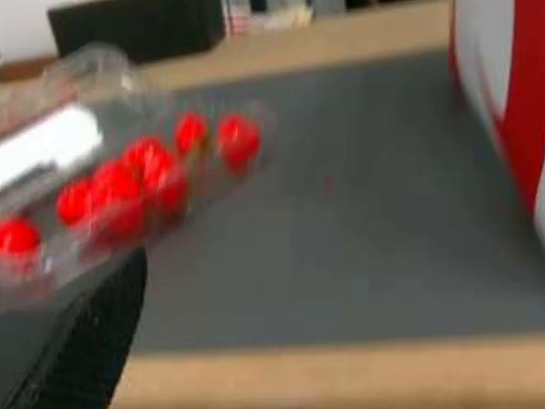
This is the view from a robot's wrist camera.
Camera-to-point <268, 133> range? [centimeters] 39.8
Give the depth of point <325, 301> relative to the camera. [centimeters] 25.5
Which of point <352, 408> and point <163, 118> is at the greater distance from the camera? point <163, 118>
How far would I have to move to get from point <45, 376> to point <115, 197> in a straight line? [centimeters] 26.0
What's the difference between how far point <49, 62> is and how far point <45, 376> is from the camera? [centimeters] 81.7
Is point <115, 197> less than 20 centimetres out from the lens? nope
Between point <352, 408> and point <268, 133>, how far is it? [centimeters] 22.1
